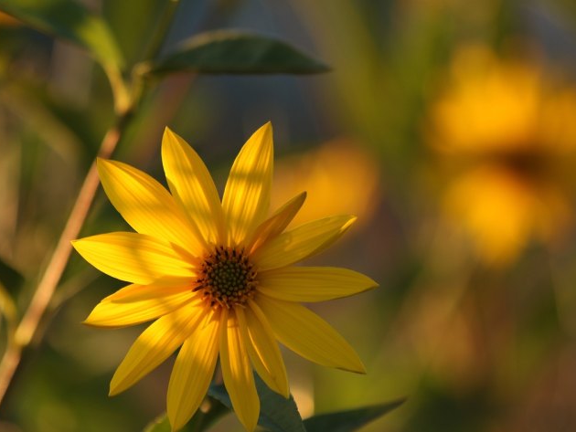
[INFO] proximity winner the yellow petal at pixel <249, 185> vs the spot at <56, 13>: The yellow petal at pixel <249, 185>.
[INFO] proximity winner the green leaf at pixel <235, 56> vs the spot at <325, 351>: The spot at <325, 351>.
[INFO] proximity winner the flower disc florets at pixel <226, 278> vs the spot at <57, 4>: The flower disc florets at pixel <226, 278>.
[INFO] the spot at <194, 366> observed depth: 0.30 m.
